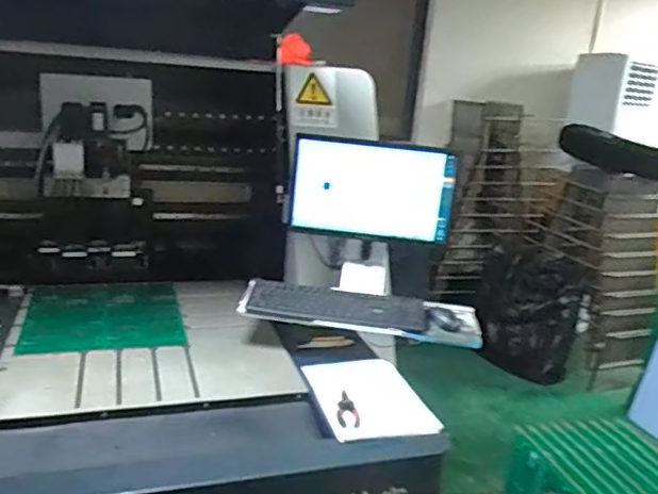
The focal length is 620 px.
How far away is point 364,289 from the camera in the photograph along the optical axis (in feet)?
5.777

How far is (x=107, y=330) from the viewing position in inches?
65.05

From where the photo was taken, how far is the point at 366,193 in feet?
5.639

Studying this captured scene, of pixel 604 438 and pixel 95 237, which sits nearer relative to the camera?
pixel 604 438

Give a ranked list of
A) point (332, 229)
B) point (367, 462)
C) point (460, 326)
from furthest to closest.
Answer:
point (332, 229) > point (460, 326) > point (367, 462)

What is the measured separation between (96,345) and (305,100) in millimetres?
975

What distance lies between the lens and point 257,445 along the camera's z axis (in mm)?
1218

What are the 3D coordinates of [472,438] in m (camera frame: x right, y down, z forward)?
(0.594, 0.792, 2.558)

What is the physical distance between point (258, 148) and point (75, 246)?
73.2 centimetres

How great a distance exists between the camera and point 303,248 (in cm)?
186.3

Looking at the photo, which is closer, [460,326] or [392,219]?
[460,326]

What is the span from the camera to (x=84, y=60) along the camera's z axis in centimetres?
189.9

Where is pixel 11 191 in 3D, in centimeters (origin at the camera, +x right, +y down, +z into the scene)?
(-110.8, -19.5, 215.2)

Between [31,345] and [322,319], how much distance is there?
0.702 m

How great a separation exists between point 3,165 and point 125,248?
0.573 meters

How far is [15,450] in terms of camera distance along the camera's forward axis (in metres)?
1.117

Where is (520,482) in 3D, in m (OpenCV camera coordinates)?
(0.364, 0.450, 1.177)

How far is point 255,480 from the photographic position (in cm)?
110.8

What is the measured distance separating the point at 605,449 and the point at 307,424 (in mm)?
581

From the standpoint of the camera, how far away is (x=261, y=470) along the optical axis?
1.150m

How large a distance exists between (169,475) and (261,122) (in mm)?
1430

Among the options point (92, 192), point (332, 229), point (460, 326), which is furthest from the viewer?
point (92, 192)

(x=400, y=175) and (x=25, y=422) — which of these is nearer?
(x=25, y=422)
